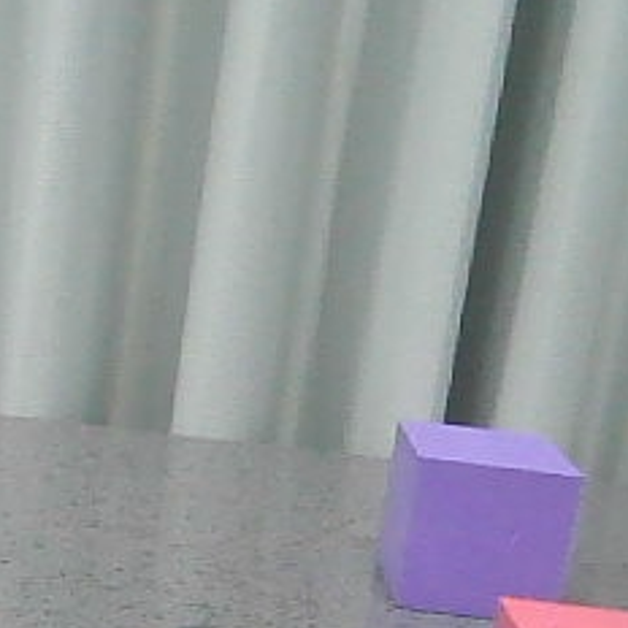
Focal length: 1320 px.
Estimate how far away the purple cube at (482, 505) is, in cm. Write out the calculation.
Actual size ≈ 7.4 cm
Opposite edges: (467, 613), (493, 431)
Size in pixels = √((493 - 467)² + (613 - 431)²) = 184 px
Distance = focal length · actual size / size in pixels = 1320 · 7.4 / 184 = 53.1 cm
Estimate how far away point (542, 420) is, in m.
0.72
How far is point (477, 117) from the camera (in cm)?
68.5
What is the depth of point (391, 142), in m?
0.70
